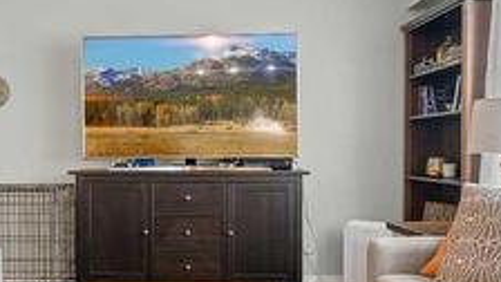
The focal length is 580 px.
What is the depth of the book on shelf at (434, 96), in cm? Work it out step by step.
Edges: (413, 96), (459, 96)
Real size: about 30.4 cm
Apparent size = 459 - 413 = 46 px
Depth = focal length * real size / apparent size = 580 * 30.4 / 46 = 383.3 cm
